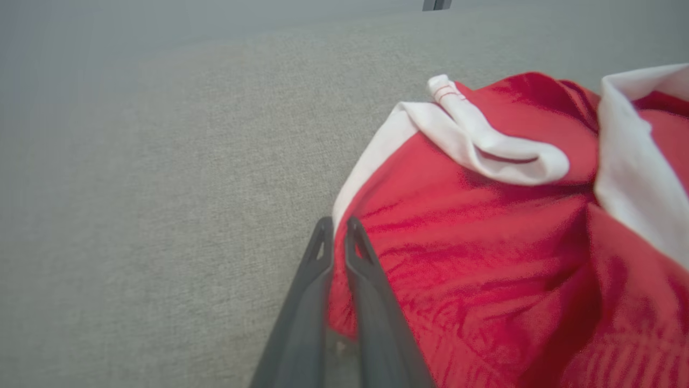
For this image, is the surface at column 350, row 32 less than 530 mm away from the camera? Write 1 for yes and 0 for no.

1

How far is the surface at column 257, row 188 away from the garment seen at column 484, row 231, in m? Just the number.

0.111

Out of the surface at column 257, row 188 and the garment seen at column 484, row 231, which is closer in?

garment seen at column 484, row 231

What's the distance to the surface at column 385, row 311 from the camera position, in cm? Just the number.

6.2

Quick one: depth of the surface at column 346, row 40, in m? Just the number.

0.245

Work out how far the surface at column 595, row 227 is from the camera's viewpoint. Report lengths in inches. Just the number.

4.1

